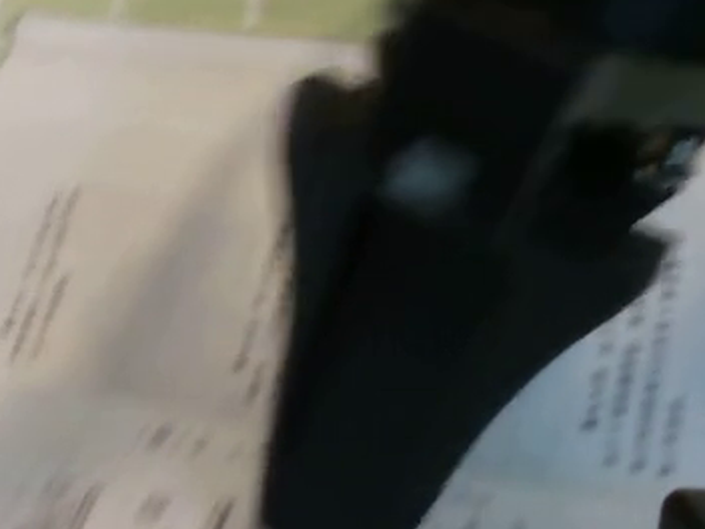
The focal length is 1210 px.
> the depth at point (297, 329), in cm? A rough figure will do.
I'd say 20 centimetres.
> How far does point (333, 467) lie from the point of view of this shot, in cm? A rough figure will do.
Approximately 21 centimetres.
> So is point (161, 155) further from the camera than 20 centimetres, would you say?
yep
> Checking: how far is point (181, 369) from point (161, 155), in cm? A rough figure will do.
roughly 6 centimetres
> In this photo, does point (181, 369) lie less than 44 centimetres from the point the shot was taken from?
yep
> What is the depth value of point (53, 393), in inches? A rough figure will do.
11 inches.
